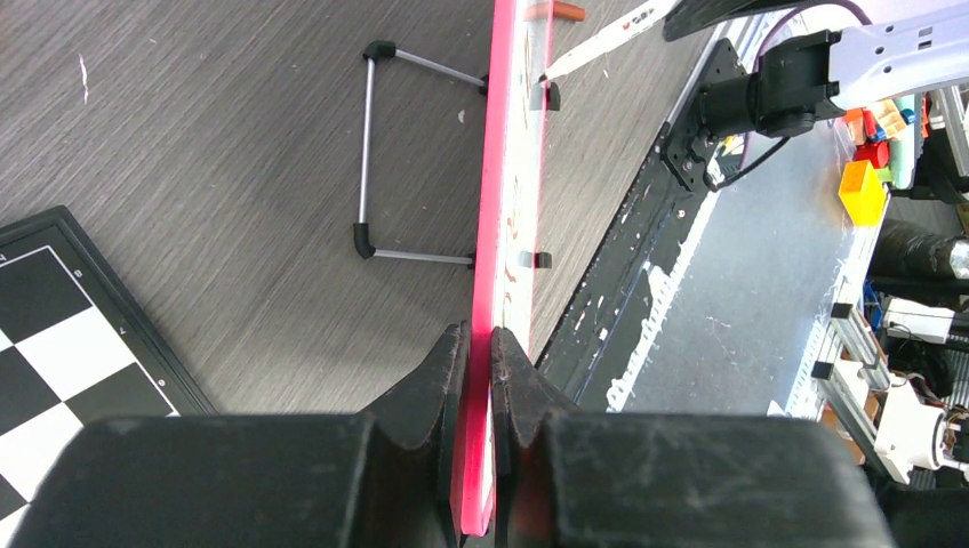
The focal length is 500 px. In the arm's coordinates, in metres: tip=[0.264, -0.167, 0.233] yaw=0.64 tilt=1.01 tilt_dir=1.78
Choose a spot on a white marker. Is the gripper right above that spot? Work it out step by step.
White marker: at (627, 27)
Going straight down, the gripper lands at: (300, 305)
Gap right in the picture ≈ 0.091 m
Gap up in the picture ≈ 0.128 m
Picture right, in the arm's axes = (cos(yaw), sin(yaw)) = (cos(0.64), sin(0.64)) = (0.802, 0.597)
Picture up, in the arm's axes = (-sin(yaw), cos(yaw)) = (-0.597, 0.802)
Move = gap right × picture right + gap up × picture up = 0.091 × (0.802, 0.597) + 0.128 × (-0.597, 0.802) = (-0.003, 0.157) m
Goal = tip + move = (0.264, -0.167) + (-0.003, 0.157) = (0.261, -0.010) m
Distance to move = √((-0.003)² + 0.157²) = 0.157 m
Lined up (within 0.02 m)? 0.157 ≥ 0.02, so no
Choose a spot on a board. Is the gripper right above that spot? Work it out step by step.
Board: at (91, 368)
Going straight down, the gripper lands at: (300, 305)
Gap right in the picture ≈ -0.110 m
Gap up in the picture ≈ -0.029 m
Picture right, in the arm's axes = (cos(yaw), sin(yaw)) = (cos(0.64), sin(0.64)) = (0.802, 0.597)
Picture up, in the arm's axes = (-sin(yaw), cos(yaw)) = (-0.597, 0.802)
Move = gap right × picture right + gap up × picture up = -0.110 × (0.802, 0.597) + (-0.029) × (-0.597, 0.802) = (-0.071, -0.089) m
Goal = tip + move = (0.264, -0.167) + (-0.071, -0.089) = (0.193, -0.256) m
Distance to move = √((-0.071)² + (-0.089)²) = 0.114 m
Lined up (within 0.02 m)? 0.114 ≥ 0.02, so no
